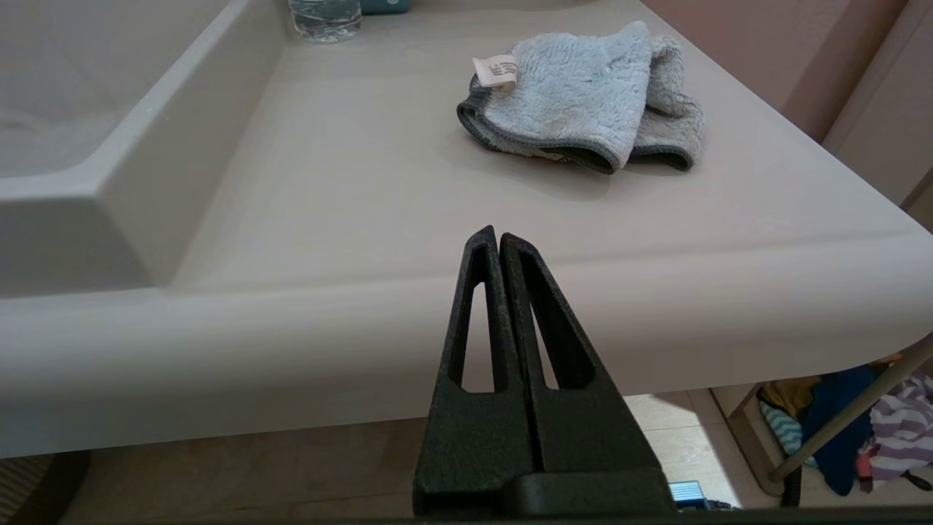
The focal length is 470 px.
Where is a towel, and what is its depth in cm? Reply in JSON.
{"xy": [598, 110], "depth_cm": 25.8}
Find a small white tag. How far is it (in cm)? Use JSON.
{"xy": [497, 68], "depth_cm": 26.3}
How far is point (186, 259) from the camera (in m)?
0.231
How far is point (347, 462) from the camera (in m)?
0.959
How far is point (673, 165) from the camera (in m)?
0.283
